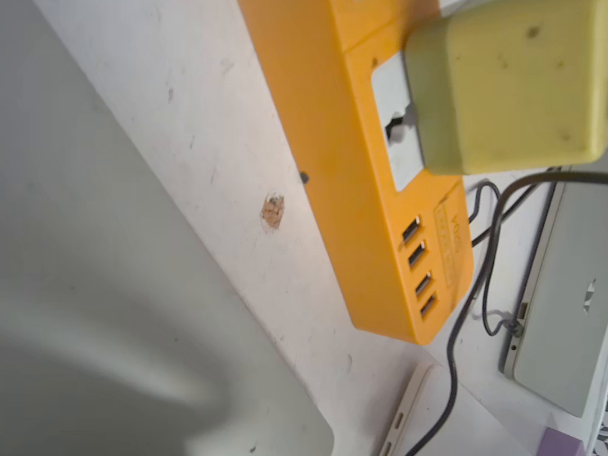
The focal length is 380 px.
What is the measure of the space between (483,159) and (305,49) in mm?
61

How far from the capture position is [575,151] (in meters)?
0.114

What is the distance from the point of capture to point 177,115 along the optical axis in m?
0.105

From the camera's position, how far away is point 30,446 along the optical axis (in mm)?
72

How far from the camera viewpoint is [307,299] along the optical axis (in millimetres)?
150

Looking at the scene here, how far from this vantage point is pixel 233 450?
120mm

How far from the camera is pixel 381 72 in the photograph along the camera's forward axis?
0.118 metres

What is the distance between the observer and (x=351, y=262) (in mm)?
148

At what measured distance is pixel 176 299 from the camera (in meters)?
0.104

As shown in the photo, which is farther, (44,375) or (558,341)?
(558,341)

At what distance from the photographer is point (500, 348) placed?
1.042 ft

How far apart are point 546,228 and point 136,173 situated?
34.4cm

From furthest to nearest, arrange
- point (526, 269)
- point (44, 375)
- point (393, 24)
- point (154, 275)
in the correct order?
point (526, 269) → point (393, 24) → point (154, 275) → point (44, 375)

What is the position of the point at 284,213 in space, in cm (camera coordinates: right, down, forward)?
(-0.7, -0.4, 13.9)

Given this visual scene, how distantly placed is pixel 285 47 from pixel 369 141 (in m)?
0.034

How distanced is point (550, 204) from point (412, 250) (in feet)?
0.898

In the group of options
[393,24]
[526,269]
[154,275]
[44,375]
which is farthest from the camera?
[526,269]

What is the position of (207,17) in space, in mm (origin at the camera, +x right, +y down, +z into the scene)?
(-28, -54, 111)

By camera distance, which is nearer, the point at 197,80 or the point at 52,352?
the point at 52,352

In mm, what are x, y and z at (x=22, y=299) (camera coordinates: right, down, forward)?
(-62, 15, 73)

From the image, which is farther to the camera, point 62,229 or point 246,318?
point 246,318

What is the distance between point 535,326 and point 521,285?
1.26 inches

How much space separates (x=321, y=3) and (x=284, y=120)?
0.034 meters
